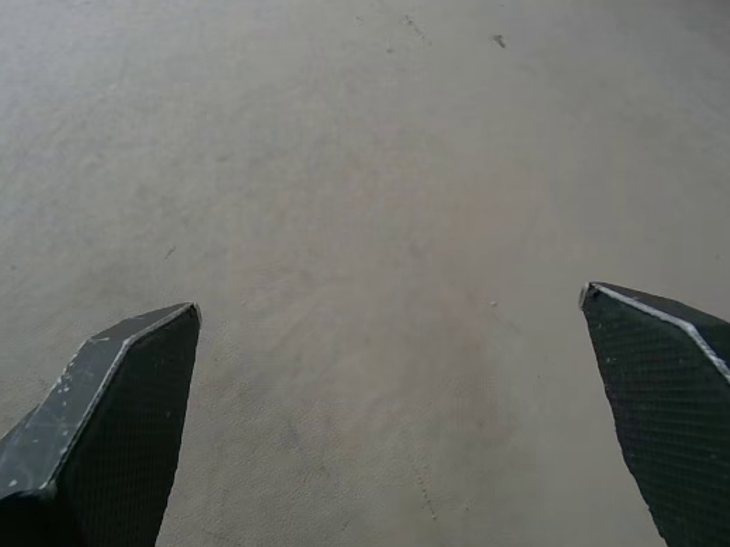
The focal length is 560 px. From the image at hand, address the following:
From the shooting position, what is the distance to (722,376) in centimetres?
6.8

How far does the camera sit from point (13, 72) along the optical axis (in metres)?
0.16

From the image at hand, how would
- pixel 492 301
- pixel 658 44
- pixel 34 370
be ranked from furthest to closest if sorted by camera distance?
1. pixel 658 44
2. pixel 492 301
3. pixel 34 370

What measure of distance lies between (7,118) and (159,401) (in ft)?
0.39

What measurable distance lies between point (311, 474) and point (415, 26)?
0.18m

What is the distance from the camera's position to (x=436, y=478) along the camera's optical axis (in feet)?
0.40

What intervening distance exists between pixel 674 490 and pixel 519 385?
63 mm

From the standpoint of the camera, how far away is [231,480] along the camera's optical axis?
11.1cm

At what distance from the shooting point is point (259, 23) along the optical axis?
20.6cm

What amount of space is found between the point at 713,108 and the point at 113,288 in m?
0.24

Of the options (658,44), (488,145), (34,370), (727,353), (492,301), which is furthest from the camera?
(658,44)

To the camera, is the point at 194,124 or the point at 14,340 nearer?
the point at 14,340

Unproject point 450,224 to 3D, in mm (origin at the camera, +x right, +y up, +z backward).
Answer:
(25, 15, -167)

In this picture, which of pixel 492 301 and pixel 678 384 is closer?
pixel 678 384

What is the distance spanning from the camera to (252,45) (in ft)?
0.65

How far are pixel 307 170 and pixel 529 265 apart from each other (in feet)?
0.23

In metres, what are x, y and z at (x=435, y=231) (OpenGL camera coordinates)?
(0.020, 0.012, -0.164)

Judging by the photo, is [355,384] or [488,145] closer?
[355,384]

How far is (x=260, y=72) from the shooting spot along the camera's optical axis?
189 millimetres

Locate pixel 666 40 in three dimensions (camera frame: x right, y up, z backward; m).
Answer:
(0.142, 0.111, -0.268)

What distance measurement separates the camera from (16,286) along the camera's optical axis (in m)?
0.12

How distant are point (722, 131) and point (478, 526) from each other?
200 mm

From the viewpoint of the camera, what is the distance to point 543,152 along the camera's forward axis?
0.20 m
